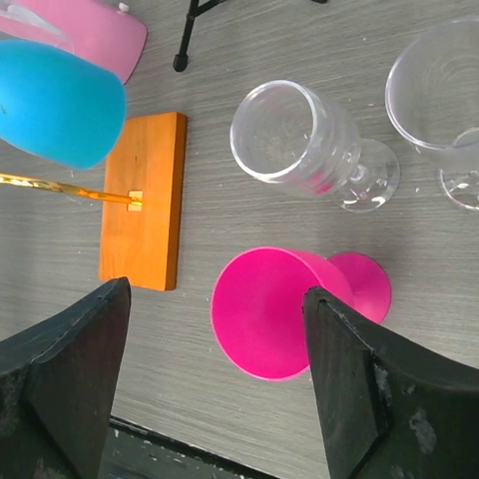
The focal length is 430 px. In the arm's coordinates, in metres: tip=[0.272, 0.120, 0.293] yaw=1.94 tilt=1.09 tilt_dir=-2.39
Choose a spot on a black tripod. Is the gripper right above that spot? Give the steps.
Black tripod: pixel (181, 59)
Spot straight below the gripper: (405, 284)
Error right in the picture ~ -0.239 m
Error up in the picture ~ 0.266 m
Picture right, in the arm's axes = (cos(yaw), sin(yaw)) = (cos(1.94), sin(1.94)) = (-0.361, 0.933)
Picture up, in the arm's axes = (-sin(yaw), cos(yaw)) = (-0.933, -0.361)
Move = error right * picture right + error up * picture up = -0.239 * (-0.361, 0.933) + 0.266 * (-0.933, -0.361) = (-0.162, -0.319) m
New position = tip + move = (0.272, 0.120) + (-0.162, -0.319) = (0.110, -0.199) m
Distance to move = sqrt((-0.162)**2 + (-0.319)**2) = 0.358 m
Lined up (within 0.02 m)? 0.358 >= 0.02, so no
